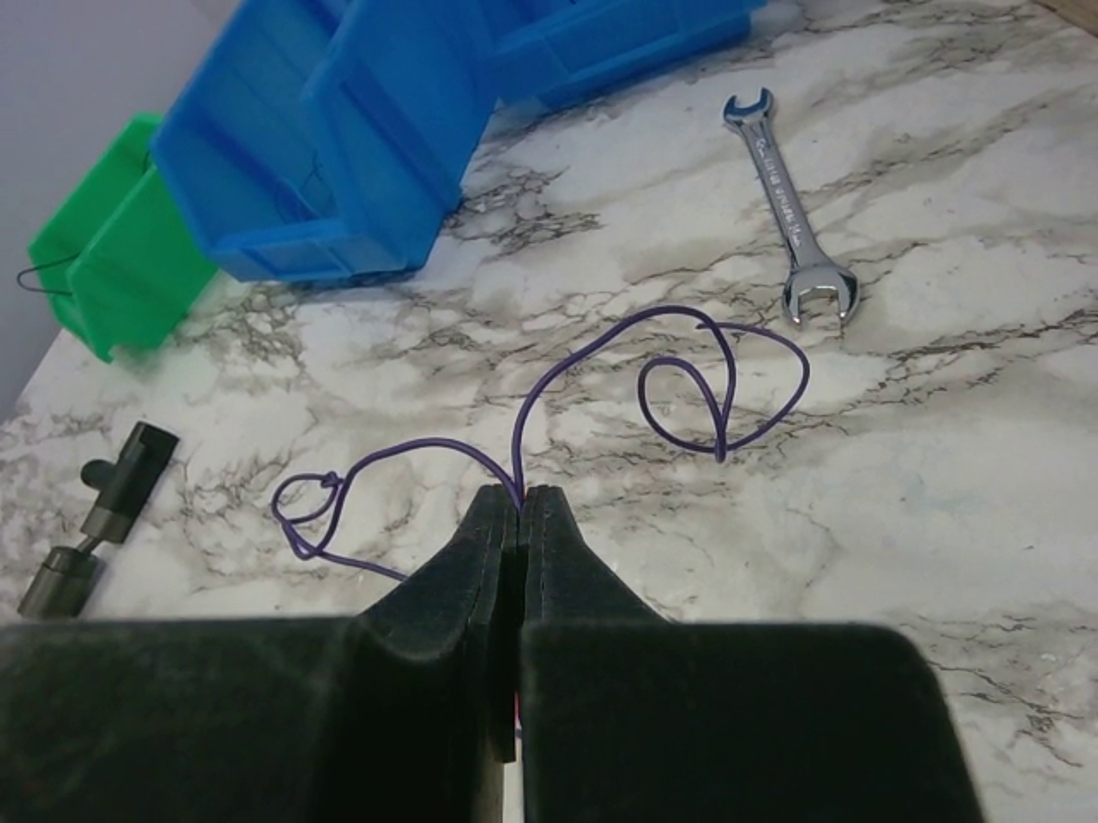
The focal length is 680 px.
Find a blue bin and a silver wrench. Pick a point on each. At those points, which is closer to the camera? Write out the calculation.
Blue bin: pixel (352, 129), depth ≈ 33.9 cm
Silver wrench: pixel (817, 275), depth ≈ 27.2 cm
Compare the depths: 27.2 < 33.9
Closer to the camera: silver wrench
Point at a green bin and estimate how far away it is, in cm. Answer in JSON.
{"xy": [134, 273], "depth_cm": 48.1}
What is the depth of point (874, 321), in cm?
25.7
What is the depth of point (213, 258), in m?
0.424
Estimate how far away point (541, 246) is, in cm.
36.3
